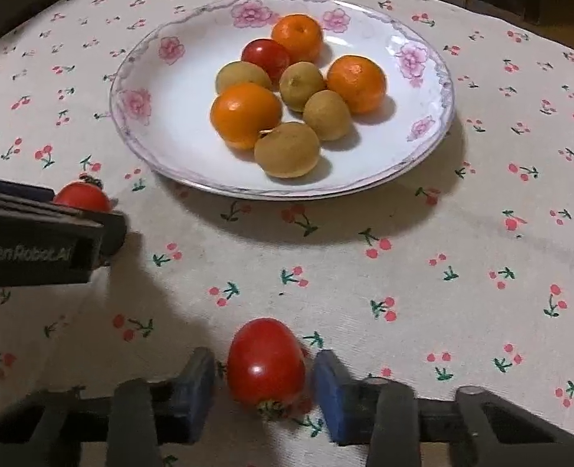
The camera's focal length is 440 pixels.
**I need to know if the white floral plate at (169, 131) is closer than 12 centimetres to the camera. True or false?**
False.

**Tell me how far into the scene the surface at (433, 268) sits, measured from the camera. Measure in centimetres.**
19.4 centimetres.

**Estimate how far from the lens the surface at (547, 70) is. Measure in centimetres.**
28.5 centimetres.

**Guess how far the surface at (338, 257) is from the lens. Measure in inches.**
7.7 inches.

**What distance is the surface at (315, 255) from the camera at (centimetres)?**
19.7 centimetres.

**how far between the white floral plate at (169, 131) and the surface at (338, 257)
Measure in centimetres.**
11.3 centimetres.

